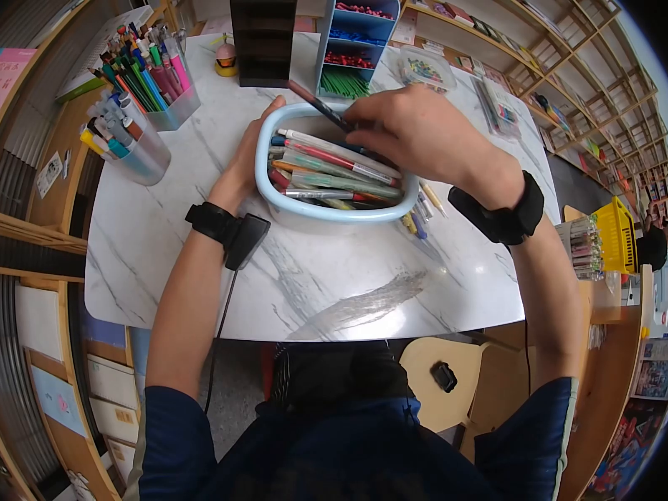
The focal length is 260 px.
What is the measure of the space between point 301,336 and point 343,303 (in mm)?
71

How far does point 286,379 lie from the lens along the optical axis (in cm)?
43.1

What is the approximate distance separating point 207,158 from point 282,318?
25.0 cm

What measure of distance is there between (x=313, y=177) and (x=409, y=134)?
0.104 metres

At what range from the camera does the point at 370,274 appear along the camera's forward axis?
0.349 meters

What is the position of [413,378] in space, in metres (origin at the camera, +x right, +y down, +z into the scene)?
(0.227, 0.353, 0.631)

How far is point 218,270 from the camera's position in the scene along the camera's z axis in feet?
0.930

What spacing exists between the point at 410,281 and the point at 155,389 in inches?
14.34

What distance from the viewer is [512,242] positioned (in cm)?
17.4

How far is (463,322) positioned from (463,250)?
117 mm

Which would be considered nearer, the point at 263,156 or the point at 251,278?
the point at 263,156

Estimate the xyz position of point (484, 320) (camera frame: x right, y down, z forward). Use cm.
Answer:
(26.3, 11.9, 37.8)

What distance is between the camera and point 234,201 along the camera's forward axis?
279 millimetres

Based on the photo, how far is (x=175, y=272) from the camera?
253 mm

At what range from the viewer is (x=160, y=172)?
294mm

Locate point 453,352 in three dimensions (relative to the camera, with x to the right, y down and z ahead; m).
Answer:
(0.363, 0.301, 0.670)

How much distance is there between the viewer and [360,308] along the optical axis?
13.42 inches

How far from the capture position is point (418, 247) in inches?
14.50

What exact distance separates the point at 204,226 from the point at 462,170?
257 millimetres
